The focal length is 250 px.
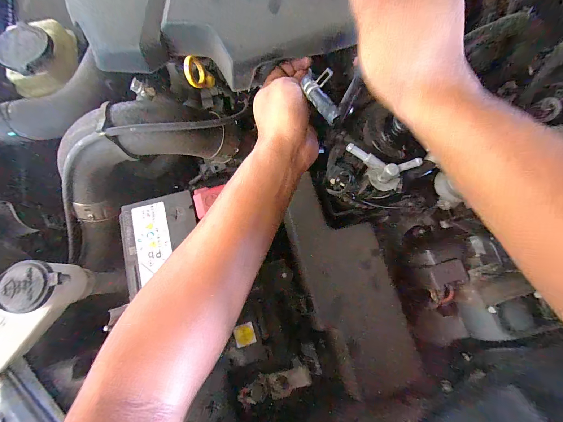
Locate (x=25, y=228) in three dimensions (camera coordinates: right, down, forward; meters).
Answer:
(-0.353, 0.025, 0.345)

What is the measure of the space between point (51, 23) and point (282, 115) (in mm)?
381

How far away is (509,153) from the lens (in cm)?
15.0

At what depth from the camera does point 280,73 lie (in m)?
0.293

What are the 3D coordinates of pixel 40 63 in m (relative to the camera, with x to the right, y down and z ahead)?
(-0.306, -0.188, 0.320)

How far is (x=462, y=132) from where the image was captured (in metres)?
0.161

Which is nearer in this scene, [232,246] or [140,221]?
[232,246]

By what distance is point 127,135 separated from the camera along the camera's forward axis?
0.907 feet

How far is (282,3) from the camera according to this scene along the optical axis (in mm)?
270

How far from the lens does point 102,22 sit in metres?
0.299

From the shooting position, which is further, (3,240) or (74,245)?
(74,245)

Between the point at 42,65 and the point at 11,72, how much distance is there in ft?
0.115

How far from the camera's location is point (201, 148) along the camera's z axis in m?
0.334

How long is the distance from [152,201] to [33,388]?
23.5 centimetres

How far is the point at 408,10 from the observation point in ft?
0.498

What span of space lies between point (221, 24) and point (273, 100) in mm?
113

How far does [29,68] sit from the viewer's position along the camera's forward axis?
31.5cm

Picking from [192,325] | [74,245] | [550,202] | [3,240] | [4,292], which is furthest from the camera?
[74,245]

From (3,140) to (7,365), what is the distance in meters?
0.265

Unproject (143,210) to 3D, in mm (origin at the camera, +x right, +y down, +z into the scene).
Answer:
(-171, -1, 312)

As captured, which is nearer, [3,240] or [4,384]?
[4,384]

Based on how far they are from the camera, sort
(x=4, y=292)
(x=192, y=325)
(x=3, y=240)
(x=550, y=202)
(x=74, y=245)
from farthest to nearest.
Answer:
(x=74, y=245), (x=3, y=240), (x=4, y=292), (x=192, y=325), (x=550, y=202)

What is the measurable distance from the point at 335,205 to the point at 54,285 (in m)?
0.326
